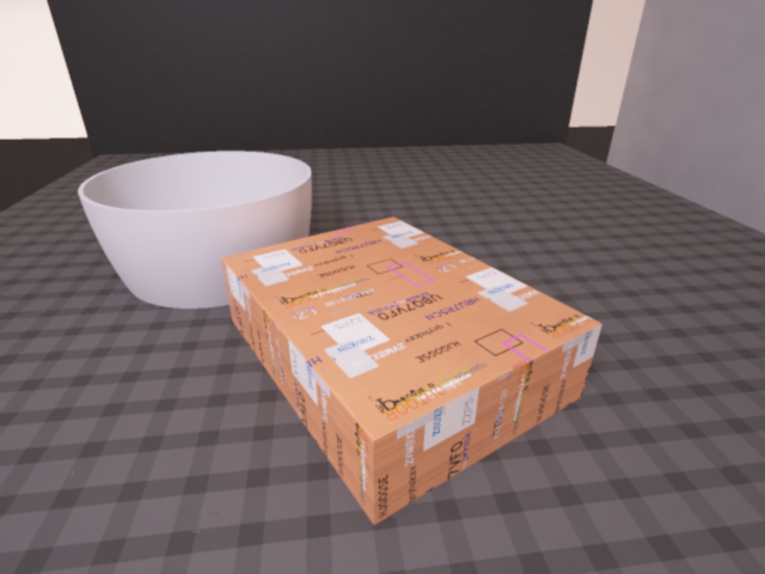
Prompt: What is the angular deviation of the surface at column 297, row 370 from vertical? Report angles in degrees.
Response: 0

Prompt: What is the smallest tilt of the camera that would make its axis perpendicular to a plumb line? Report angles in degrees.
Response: 29

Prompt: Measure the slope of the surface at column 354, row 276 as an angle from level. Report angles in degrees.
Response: 0

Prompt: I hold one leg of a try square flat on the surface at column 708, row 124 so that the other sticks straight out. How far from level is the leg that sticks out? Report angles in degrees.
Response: 0

